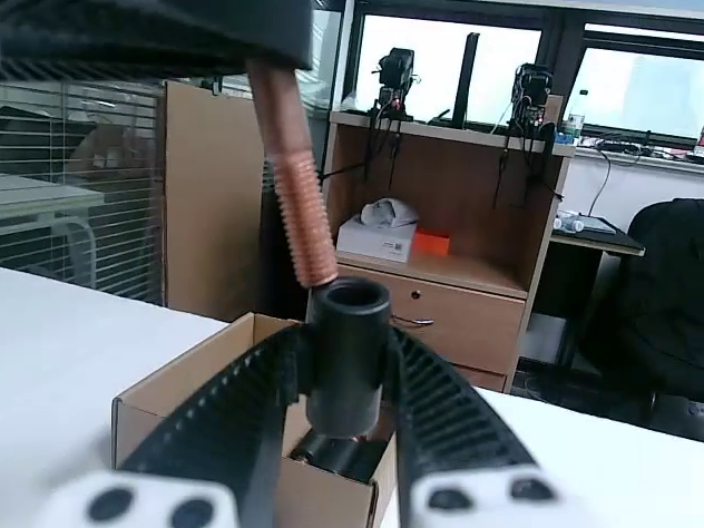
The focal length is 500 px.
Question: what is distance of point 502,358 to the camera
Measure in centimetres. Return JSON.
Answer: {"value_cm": 122}

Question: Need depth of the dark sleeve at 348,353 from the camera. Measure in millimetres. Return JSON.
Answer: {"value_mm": 124}

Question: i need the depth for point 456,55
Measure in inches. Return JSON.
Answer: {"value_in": 75}

